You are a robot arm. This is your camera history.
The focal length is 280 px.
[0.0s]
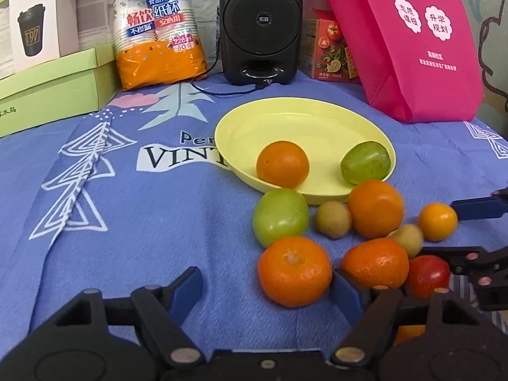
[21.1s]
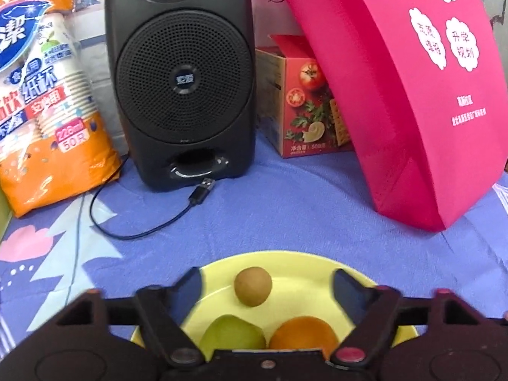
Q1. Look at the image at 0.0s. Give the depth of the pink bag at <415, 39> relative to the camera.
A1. Roughly 35.0 cm from the viewpoint.

